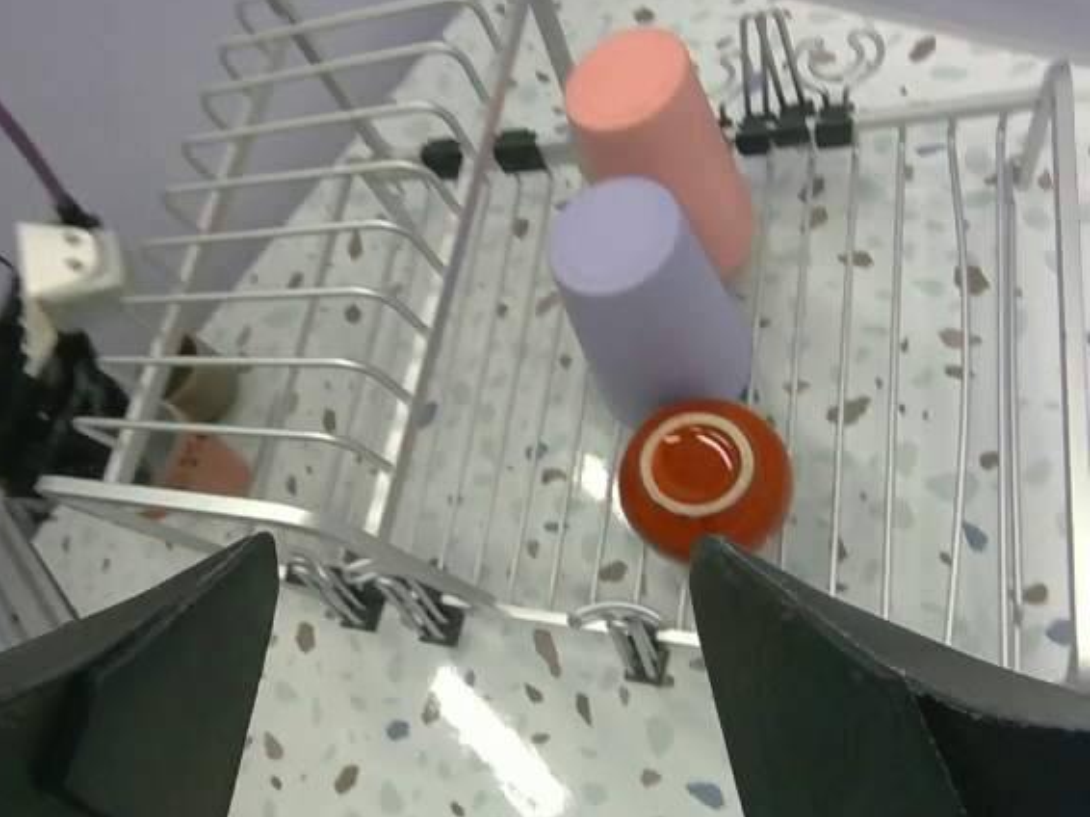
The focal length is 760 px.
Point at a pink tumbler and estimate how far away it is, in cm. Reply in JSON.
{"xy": [657, 133], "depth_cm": 34.8}
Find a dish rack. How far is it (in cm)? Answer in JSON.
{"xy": [147, 505], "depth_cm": 27.6}
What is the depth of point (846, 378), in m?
0.436
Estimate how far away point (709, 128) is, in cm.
36.9
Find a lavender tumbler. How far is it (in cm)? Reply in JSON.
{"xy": [648, 297], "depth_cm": 31.9}
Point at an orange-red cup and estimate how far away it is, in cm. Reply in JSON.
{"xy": [705, 471], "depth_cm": 34.5}
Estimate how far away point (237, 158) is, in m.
0.399
